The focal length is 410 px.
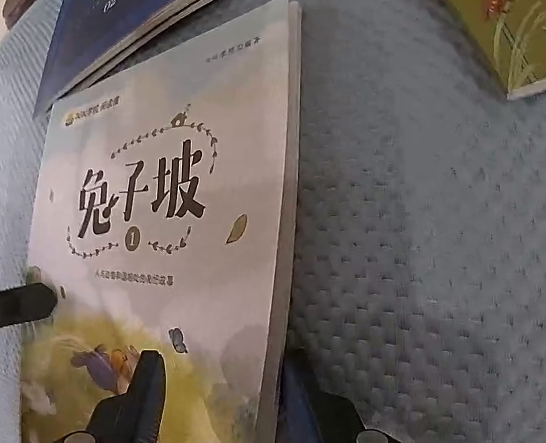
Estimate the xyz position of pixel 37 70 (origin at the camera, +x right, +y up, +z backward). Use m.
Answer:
(-0.175, 0.122, -0.266)

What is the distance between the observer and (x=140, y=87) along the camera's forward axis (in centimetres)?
17.8

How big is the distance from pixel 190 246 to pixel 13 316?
0.361 feet

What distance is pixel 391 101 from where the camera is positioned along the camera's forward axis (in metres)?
0.11

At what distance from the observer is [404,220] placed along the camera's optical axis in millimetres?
107

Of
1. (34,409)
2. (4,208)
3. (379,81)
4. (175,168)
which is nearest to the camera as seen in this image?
(379,81)

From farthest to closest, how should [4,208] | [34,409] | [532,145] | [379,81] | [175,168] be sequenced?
[4,208] > [34,409] > [175,168] > [379,81] > [532,145]

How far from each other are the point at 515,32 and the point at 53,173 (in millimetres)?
228

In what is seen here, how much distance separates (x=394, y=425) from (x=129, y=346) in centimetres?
10.6

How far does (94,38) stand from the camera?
20.5 cm

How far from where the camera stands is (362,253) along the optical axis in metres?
0.11

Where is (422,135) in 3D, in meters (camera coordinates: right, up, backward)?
(0.041, 0.024, -0.108)

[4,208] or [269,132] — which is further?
[4,208]

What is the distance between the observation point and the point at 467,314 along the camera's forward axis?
9.3 centimetres

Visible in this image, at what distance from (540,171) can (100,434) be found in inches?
4.67

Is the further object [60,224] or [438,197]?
[60,224]

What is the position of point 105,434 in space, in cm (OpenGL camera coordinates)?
(-3.3, -4.3, -7.1)

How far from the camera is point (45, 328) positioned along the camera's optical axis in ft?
0.64

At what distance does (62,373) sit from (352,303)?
0.15 m

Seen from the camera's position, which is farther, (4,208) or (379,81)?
(4,208)

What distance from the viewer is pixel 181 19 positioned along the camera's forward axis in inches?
6.77

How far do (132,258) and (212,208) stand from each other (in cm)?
4.6

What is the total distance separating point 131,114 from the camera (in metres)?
0.18
